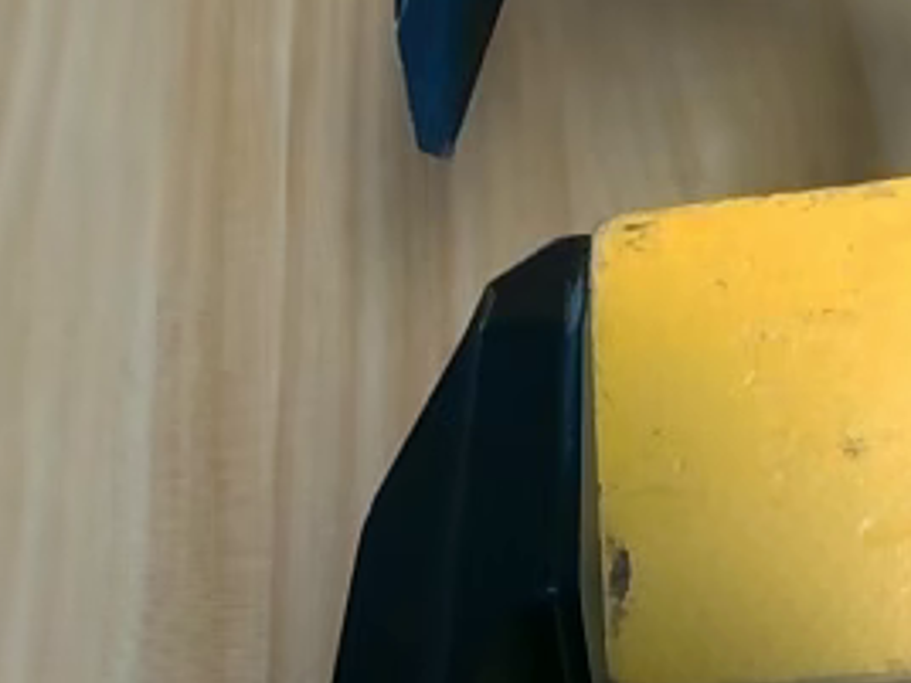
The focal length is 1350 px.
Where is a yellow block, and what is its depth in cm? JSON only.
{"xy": [861, 429], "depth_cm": 10.9}
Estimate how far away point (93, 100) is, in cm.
28.4
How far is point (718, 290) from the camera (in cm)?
11.6
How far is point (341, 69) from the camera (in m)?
0.285
